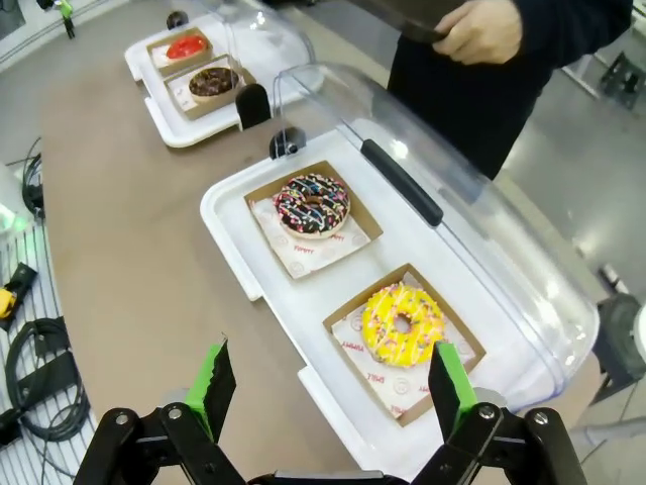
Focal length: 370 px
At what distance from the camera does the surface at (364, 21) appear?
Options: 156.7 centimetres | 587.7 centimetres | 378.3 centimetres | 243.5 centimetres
243.5 centimetres
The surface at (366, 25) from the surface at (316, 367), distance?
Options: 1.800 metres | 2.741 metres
2.741 metres
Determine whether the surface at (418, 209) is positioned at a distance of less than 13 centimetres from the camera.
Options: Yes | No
No
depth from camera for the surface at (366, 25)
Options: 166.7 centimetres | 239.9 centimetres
239.9 centimetres
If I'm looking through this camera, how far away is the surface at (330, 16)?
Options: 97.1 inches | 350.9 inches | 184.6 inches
97.1 inches
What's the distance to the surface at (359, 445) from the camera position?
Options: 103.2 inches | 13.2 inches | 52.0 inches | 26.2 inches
13.2 inches
